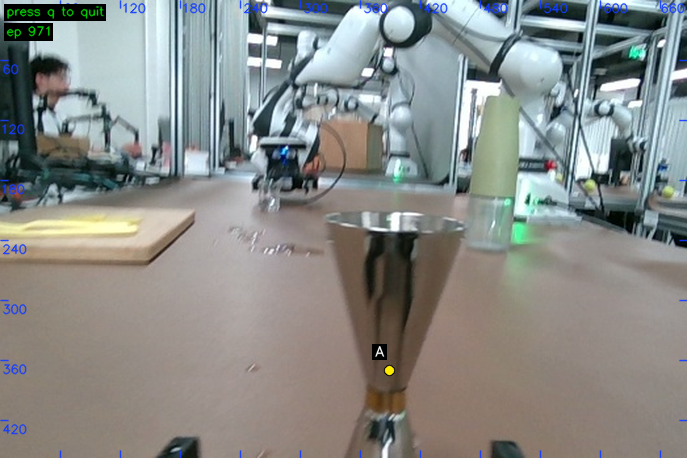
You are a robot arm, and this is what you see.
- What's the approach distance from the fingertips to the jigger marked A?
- 0.013 m
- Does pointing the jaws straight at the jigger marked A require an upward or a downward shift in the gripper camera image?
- Up
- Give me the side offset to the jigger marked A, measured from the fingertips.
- Right by 0.014 m
